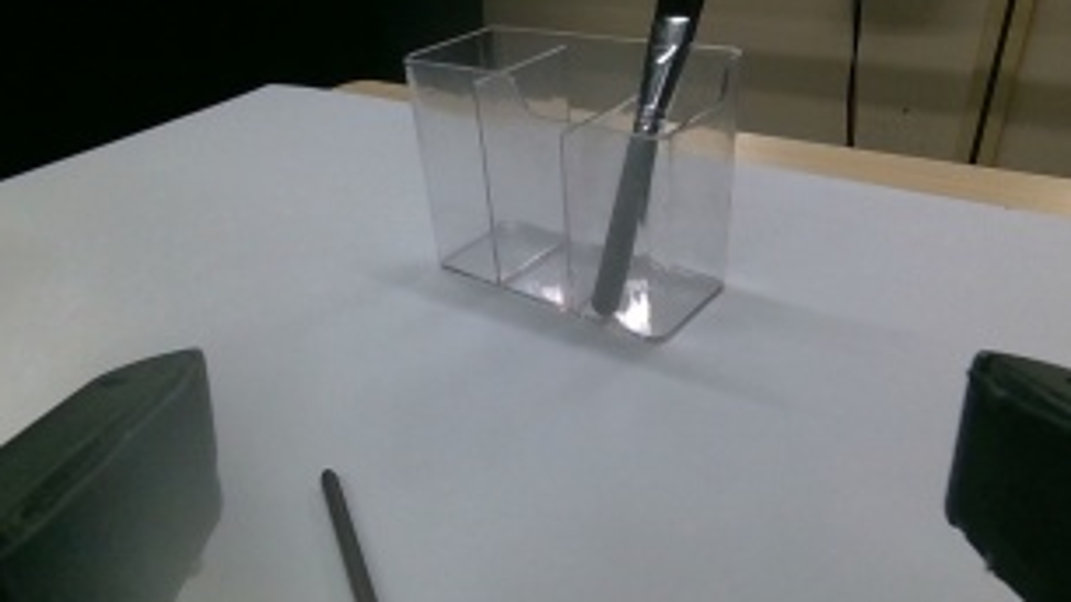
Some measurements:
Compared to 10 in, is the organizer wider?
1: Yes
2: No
2

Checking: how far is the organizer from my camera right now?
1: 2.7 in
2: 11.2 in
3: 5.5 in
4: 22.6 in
2

